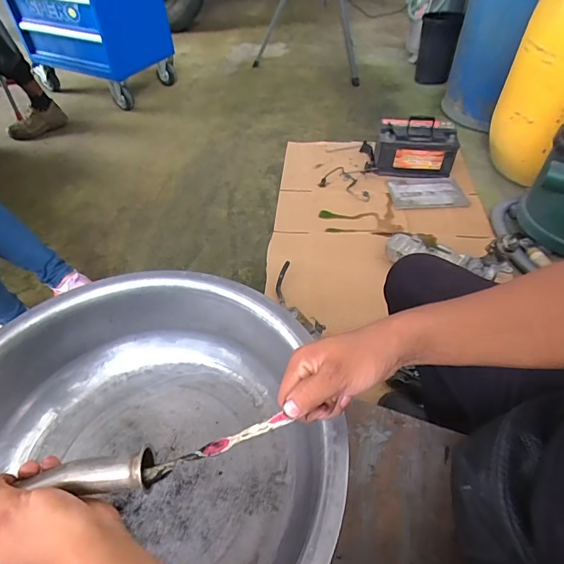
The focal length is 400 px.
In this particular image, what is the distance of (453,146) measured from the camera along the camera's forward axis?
1.606m

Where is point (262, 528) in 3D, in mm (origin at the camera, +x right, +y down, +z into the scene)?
(-25, 315, 513)

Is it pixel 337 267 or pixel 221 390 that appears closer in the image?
pixel 221 390

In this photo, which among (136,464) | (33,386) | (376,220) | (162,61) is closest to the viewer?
(136,464)

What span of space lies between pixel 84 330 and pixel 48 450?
0.179 m

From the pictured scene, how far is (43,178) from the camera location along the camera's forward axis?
1.712m

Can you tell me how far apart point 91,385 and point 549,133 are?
1.583m

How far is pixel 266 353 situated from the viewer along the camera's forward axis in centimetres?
60.9

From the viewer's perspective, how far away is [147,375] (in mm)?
667

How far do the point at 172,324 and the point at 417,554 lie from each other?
464 millimetres

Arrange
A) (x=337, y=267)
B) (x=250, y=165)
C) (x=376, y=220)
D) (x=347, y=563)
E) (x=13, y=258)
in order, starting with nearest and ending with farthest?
1. (x=347, y=563)
2. (x=13, y=258)
3. (x=337, y=267)
4. (x=376, y=220)
5. (x=250, y=165)

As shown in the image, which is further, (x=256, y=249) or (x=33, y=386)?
(x=256, y=249)

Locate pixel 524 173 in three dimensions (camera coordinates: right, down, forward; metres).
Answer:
(0.924, -0.415, 1.526)

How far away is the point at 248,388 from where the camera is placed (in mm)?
640

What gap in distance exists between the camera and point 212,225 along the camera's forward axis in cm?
152.2

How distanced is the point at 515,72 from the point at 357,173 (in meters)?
0.631

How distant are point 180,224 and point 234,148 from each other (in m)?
0.594

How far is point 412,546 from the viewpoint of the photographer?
506 mm

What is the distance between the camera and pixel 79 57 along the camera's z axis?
2008mm

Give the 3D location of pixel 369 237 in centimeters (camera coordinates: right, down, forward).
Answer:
(31.2, -15.8, 143.0)

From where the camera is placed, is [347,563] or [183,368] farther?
[183,368]

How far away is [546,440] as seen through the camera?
1.272ft

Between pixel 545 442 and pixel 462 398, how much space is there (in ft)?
0.926
